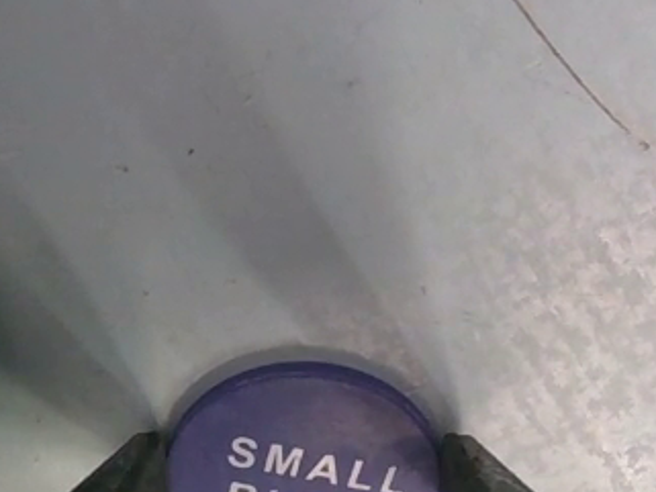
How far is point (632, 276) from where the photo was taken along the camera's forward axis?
13.3cm

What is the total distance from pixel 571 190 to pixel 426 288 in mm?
25

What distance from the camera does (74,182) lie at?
125mm

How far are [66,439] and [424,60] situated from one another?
0.280 ft

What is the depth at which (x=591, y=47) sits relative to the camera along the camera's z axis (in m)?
0.12

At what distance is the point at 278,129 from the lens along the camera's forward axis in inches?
4.80

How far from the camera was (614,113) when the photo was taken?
122 millimetres

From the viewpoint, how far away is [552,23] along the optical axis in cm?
11.6

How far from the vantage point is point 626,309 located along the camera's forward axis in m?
0.14

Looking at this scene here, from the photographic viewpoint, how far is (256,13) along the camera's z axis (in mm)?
115

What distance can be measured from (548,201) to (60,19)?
0.231ft

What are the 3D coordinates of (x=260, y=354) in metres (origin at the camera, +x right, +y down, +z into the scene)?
(-0.011, 0.017, 0.139)

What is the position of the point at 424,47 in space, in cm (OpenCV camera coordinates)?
(1.2, -2.5, 11.7)

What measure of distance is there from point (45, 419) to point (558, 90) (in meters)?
0.10

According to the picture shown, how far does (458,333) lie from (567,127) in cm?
3.5

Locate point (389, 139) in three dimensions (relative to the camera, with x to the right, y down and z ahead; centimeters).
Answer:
(0.8, -1.4, 12.3)

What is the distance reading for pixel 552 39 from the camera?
11.7cm
